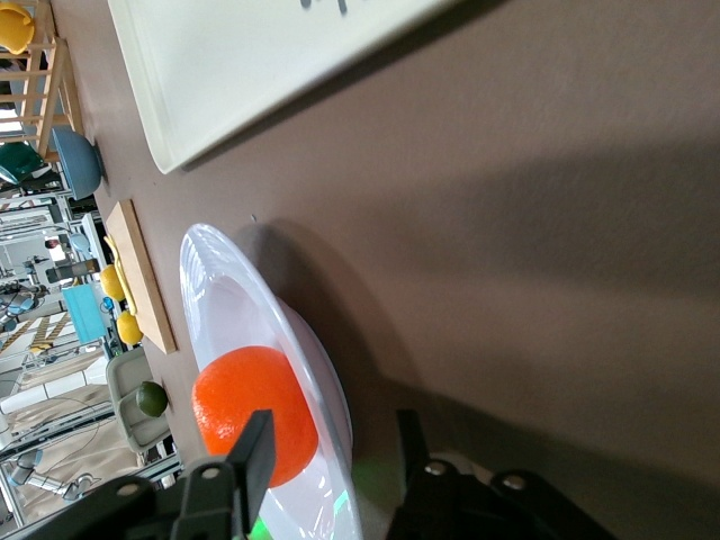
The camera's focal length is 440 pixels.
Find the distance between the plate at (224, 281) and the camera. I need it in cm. Roughly 26.0 centimeters
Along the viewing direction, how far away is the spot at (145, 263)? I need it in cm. Roughly 64.5 centimeters
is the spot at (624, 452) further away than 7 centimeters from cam Yes
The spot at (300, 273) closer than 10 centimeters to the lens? No
